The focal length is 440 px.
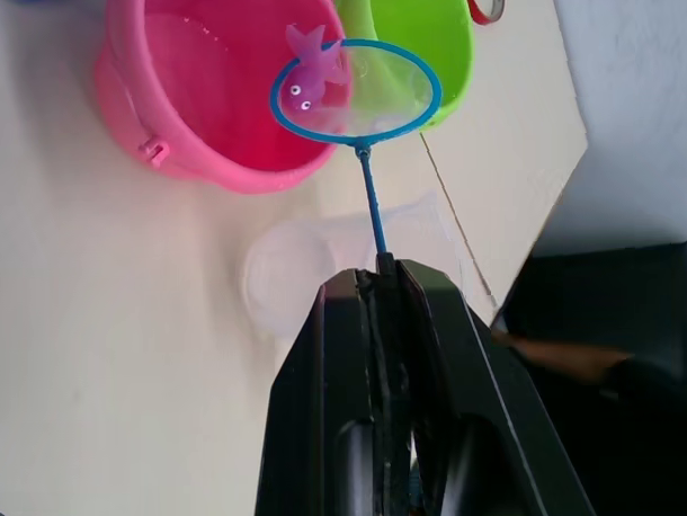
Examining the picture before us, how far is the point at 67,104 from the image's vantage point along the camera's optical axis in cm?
21.4

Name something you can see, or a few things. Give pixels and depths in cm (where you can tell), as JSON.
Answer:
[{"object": "pink bucket", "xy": [201, 114], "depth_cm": 24.7}, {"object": "pink fish", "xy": [311, 71], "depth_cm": 19.8}, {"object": "net", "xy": [356, 90]}]

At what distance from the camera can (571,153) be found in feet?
2.488

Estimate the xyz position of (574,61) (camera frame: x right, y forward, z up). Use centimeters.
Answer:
(38.2, 71.7, 32.5)

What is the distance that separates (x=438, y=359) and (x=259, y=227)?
0.239 m

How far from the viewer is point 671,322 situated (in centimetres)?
85.4

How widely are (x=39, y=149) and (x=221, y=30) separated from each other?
0.111 metres

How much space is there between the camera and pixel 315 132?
18.5 cm

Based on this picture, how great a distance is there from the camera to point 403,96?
19.2 cm

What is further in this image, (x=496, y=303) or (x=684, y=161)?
(x=684, y=161)

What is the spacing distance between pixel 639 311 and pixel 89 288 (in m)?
0.976

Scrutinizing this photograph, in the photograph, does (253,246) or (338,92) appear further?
(253,246)

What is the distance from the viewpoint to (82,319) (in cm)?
22.3

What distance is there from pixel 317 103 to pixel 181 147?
0.064 m

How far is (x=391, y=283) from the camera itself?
0.293 feet

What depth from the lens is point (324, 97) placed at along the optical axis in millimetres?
200

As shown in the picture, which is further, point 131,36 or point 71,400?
point 71,400

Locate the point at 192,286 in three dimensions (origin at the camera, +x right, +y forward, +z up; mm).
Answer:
(-90, 262, -17)
